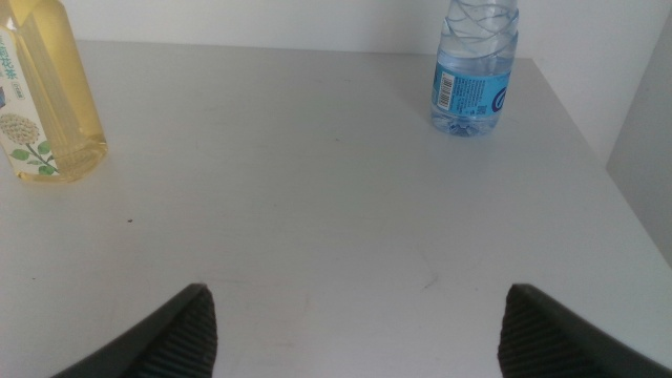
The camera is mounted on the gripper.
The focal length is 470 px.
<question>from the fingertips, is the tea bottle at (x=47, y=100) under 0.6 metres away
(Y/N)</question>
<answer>Y</answer>
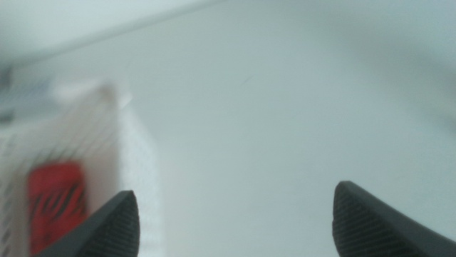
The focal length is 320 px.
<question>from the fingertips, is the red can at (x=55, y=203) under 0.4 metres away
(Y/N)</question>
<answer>Y</answer>
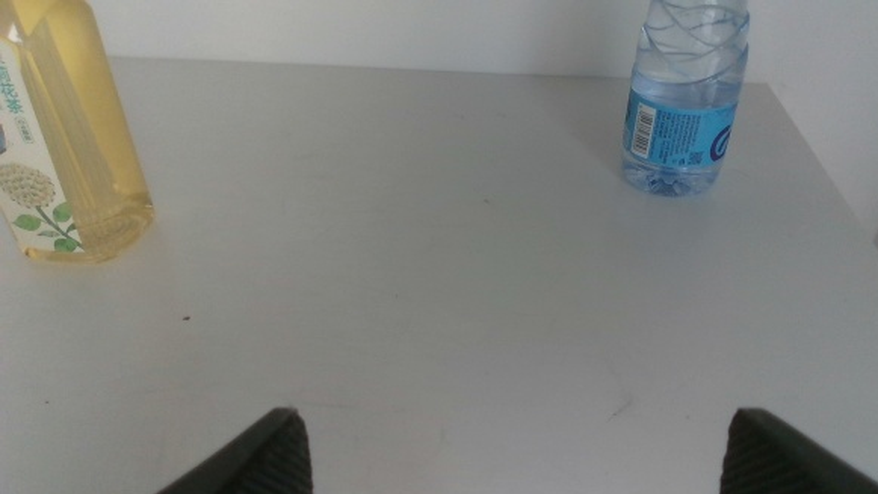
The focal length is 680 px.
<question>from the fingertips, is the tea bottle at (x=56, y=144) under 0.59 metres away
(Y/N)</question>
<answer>Y</answer>
